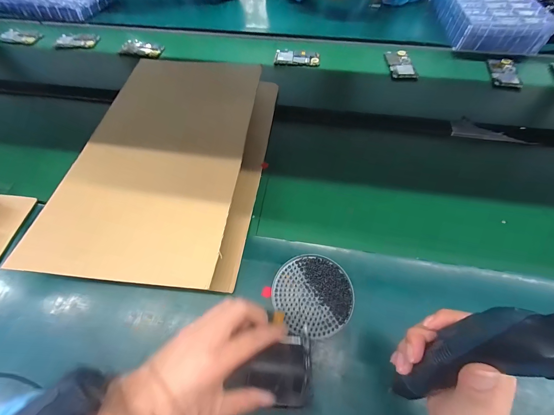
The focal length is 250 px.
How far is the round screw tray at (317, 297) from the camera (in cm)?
36.8
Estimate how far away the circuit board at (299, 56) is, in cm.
69.8
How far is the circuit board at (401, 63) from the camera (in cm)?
67.4
